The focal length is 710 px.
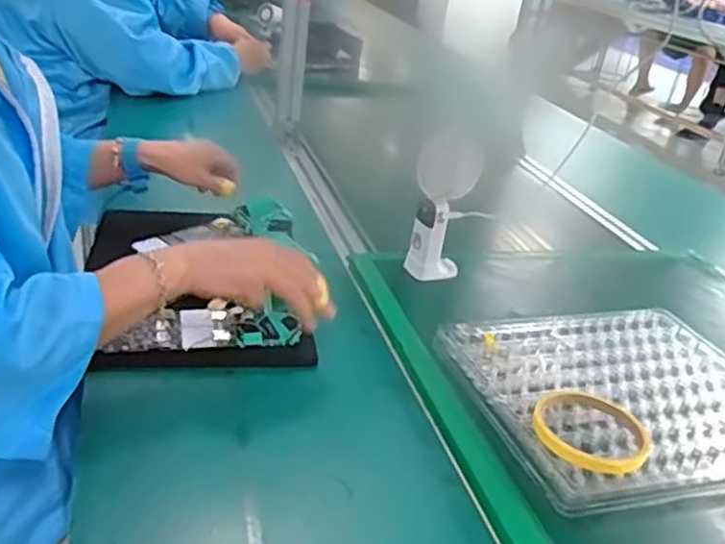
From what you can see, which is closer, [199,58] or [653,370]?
[653,370]

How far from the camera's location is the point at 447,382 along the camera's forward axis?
0.67 m

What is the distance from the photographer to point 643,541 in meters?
0.54

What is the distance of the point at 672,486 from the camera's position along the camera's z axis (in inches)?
22.39

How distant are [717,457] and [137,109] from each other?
130.9cm

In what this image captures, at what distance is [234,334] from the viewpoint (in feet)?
2.29

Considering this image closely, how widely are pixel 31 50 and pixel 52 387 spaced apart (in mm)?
1279

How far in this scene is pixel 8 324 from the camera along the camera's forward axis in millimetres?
512

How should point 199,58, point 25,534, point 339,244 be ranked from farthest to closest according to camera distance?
point 199,58 → point 339,244 → point 25,534

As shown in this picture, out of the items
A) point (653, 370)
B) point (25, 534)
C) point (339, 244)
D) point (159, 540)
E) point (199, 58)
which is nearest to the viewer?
point (159, 540)

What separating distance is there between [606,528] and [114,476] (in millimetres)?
370

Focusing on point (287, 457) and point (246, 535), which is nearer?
point (246, 535)

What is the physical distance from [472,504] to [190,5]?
181.8 cm

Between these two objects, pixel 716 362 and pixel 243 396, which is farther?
pixel 716 362

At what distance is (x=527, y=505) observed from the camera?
21.37 inches

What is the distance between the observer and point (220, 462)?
562 millimetres

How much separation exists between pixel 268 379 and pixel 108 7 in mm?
1189

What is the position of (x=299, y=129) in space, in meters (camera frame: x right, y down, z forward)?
(-0.124, -0.277, 1.376)

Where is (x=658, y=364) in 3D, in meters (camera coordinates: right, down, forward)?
(0.295, 0.093, 0.730)

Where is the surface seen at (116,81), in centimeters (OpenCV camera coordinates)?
(-59.1, -45.8, 167.5)

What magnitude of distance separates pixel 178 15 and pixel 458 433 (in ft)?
5.70

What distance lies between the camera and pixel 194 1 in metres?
1.99

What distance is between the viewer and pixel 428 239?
837 millimetres
